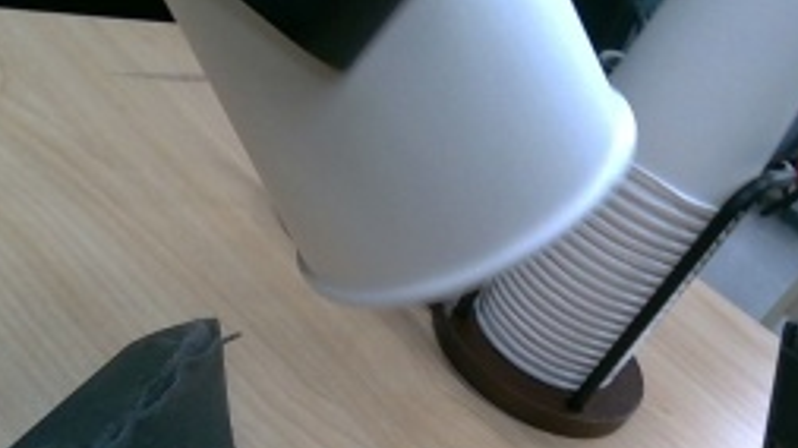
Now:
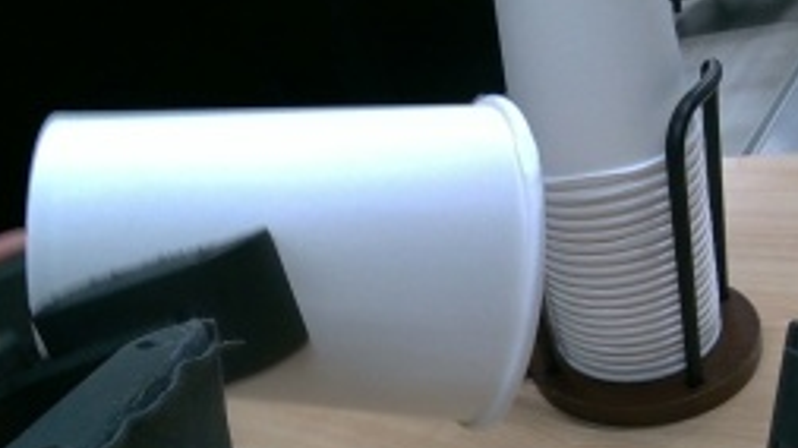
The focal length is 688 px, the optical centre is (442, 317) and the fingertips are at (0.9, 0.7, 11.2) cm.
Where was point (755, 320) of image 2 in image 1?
[640, 390]
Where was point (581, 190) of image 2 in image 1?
[638, 186]
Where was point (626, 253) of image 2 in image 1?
[617, 262]
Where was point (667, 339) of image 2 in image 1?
[580, 356]
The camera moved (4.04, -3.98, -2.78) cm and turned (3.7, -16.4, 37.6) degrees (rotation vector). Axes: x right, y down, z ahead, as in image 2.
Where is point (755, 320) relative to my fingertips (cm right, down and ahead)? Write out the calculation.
Same point in image 1: (640, 390)
Lens distortion: small
With the camera's turn undone = (640, 390) rotated by (-3.7, 16.4, -37.6) degrees = (885, 221)
Parallax in x = 885 - 755 = 130 px
Pixels from centre = 885 - 442 = 443 px
Depth = (focal length * move right - pixels from centre * move ahead) / parallax = (688 * 4.04 - 443 * (-2.78)) / 130 = (2779.52 - (-1231.54)) / 130 = 4011.06 / 130 = 30.9 cm
Right of the camera = (x - centre x) * depth / focal length = (755 - 442) * 30.9 / 688 = 14.1 cm
Down from the camera = (y - centre y) * depth / focal length = (320 - 317) * 30.9 / 688 = 0.1 cm
From the fingertips = (right, down, depth) - fingertips = (14.1, 0.1, 30.9) - (0.9, 0.7, 11.2) = (13.2, -0.6, 19.7) cm
Between the fingers? no
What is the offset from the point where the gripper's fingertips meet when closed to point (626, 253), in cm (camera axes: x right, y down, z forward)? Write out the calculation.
Same point in image 1: (617, 262)
Lens distortion: small
With the camera's turn undone = (617, 262) rotated by (-3.7, 16.4, -37.6) degrees = (765, 128)
Parallax in x = 765 - 626 = 139 px
Pixels from centre = 765 - 442 = 323 px
Depth = (focal length * move right - pixels from centre * move ahead) / parallax = (688 * 4.04 - 323 * (-2.78)) / 139 = (2779.52 - (-897.94)) / 139 = 3677.46 / 139 = 26.5 cm
Right of the camera = (x - centre x) * depth / focal length = (626 - 442) * 26.5 / 688 = 7.1 cm
Down from the camera = (y - centre y) * depth / focal length = (253 - 317) * 26.5 / 688 = -2.5 cm
From the fingertips = (right, down, depth) - fingertips = (7.1, -2.5, 26.5) - (0.9, 0.7, 11.2) = (6.2, -3.2, 15.3) cm
Between the fingers? no
